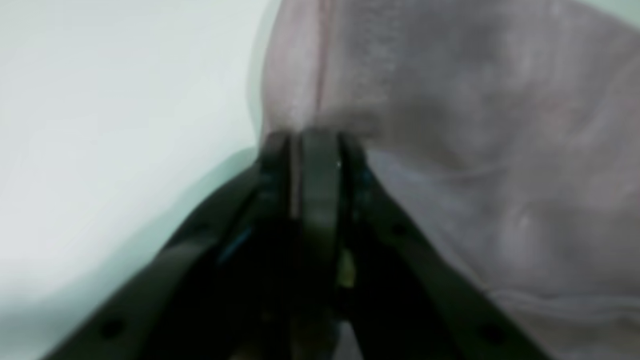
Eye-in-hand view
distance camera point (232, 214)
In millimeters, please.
The camera sees point (232, 214) at a depth of 88 millimeters.
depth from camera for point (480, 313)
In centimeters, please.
The distance from the camera to point (480, 313) is 7 centimeters.
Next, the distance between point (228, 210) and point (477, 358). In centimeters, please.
Between point (228, 210) and point (477, 358), the distance is 5 centimeters.
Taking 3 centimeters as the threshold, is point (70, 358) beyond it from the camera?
yep
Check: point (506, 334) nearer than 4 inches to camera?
yep
